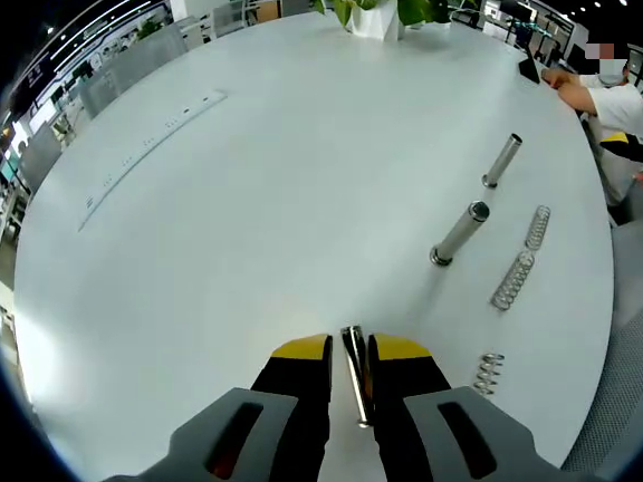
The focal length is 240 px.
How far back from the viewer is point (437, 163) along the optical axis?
7.38 inches

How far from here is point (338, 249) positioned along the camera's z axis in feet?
0.507

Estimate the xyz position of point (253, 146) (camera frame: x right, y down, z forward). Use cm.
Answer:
(-6.7, -9.0, 21.1)

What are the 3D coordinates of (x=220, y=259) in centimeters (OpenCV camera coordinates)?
(-7.2, 1.3, 15.6)

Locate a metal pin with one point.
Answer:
(356, 375)

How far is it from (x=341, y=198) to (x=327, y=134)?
80 millimetres

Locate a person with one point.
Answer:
(613, 102)

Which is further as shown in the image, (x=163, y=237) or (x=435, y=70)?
(x=435, y=70)

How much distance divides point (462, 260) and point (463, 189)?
6.9cm

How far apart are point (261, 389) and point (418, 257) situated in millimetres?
123

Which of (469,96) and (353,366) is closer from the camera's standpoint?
(353,366)

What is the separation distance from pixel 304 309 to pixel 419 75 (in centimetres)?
37.7

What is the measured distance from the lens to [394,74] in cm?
28.5

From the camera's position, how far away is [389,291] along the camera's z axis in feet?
0.454

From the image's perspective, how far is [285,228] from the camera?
0.165 meters

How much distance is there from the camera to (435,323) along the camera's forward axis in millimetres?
126

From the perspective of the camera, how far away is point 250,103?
256mm

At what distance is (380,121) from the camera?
22.0 centimetres

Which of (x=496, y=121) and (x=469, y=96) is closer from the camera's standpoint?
(x=496, y=121)
